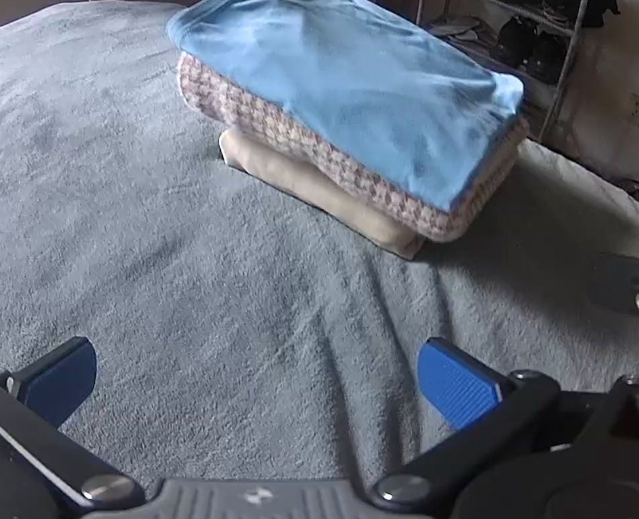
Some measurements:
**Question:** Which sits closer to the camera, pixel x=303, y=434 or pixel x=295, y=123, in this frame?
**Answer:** pixel x=303, y=434

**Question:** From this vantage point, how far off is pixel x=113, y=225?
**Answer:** 0.404 metres

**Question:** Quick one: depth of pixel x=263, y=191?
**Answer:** 0.461 metres

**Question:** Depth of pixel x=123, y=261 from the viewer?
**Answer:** 0.377 metres

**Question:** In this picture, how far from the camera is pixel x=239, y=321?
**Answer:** 0.353 metres

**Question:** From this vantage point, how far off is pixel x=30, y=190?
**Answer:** 0.427 metres

